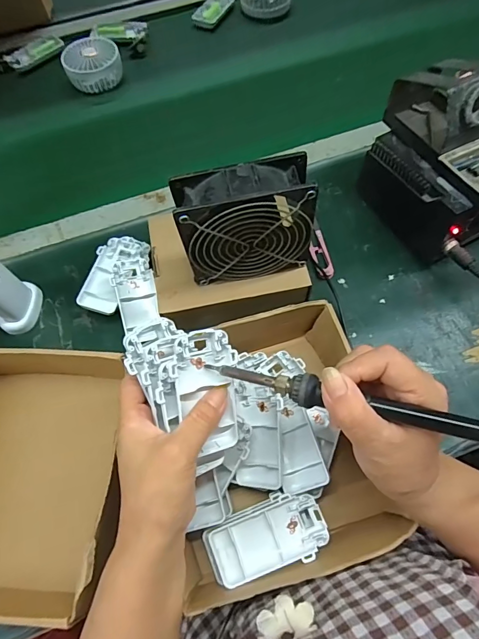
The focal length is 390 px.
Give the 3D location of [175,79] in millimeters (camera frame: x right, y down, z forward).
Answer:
(-108, -405, 660)

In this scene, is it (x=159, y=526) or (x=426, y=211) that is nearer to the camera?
(x=159, y=526)

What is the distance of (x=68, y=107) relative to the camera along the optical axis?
2.083 ft

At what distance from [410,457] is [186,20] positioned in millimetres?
795

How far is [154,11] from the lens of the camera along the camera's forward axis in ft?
2.313

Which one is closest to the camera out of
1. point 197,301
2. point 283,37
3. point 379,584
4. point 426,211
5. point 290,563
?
point 379,584

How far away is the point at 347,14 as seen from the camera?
2.290 feet

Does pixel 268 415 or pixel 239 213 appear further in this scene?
pixel 268 415

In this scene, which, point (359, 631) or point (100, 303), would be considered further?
point (100, 303)

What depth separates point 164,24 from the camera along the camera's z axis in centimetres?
69.4

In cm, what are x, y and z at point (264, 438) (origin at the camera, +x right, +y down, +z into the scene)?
(2.3, 11.0, 36.3)

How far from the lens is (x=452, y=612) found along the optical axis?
0.767ft

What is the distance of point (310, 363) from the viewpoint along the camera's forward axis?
0.435 metres

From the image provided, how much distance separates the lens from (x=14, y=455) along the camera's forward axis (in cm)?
41.1

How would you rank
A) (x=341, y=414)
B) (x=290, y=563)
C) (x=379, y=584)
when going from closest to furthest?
1. (x=341, y=414)
2. (x=379, y=584)
3. (x=290, y=563)

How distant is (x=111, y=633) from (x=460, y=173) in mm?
491

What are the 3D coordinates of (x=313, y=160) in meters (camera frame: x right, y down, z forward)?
(0.105, -0.225, 0.556)

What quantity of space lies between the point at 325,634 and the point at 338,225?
41.8 cm

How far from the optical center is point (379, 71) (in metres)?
0.554

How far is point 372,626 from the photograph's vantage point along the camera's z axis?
24.5 centimetres

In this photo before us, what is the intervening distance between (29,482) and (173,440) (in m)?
0.243

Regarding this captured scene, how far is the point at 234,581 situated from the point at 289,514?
0.069m

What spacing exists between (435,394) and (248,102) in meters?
0.555
